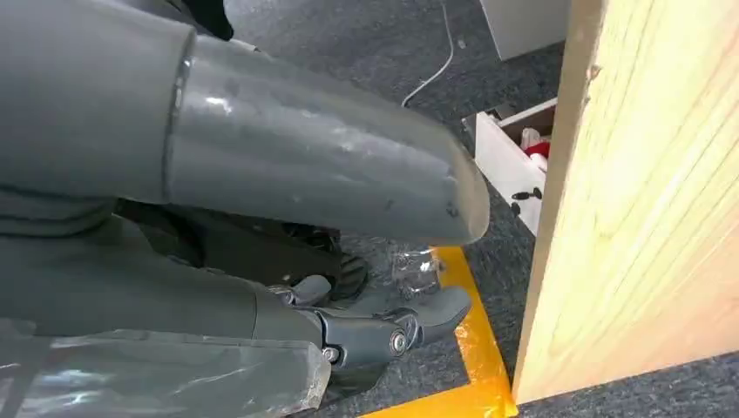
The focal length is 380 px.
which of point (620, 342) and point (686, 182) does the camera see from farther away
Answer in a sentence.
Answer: Point (620, 342) is deeper.
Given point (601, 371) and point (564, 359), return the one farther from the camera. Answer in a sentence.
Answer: Point (601, 371) sits farther back.
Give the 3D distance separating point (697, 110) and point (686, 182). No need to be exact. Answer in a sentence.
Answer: That's roughly 48 mm.
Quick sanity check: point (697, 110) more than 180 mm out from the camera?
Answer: no
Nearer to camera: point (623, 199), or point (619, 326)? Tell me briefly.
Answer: point (623, 199)
